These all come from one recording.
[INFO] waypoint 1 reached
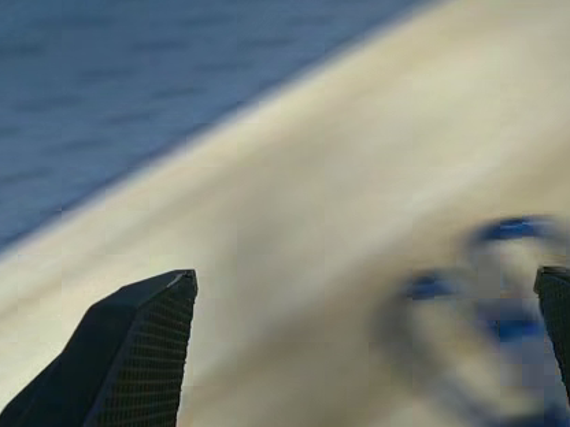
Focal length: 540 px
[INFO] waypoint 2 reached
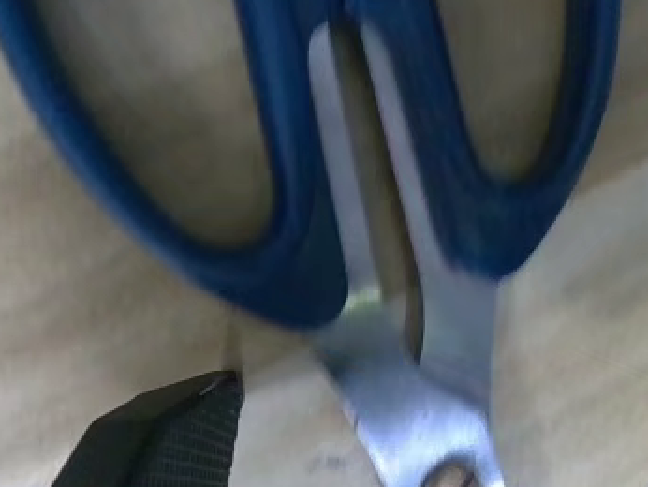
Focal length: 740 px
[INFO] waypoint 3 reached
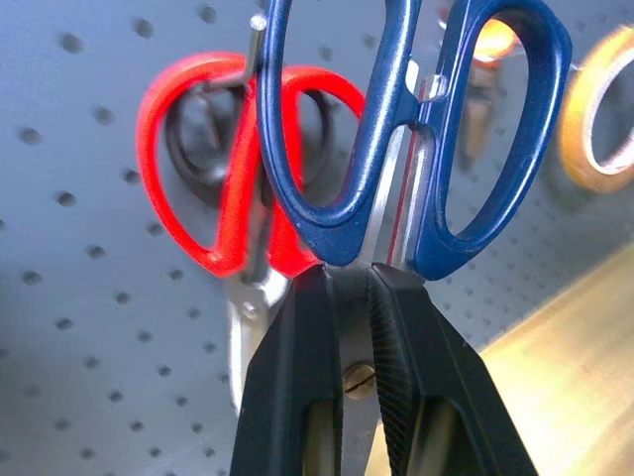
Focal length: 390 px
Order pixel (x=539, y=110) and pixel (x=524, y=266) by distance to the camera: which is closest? pixel (x=539, y=110)
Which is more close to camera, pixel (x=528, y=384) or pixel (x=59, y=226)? pixel (x=59, y=226)
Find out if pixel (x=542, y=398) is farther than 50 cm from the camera no
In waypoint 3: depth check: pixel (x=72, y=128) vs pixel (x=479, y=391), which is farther pixel (x=72, y=128)
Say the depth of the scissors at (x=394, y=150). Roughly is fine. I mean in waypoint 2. roughly 11 cm
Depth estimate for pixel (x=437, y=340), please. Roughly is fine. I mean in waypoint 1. roughly 20 cm
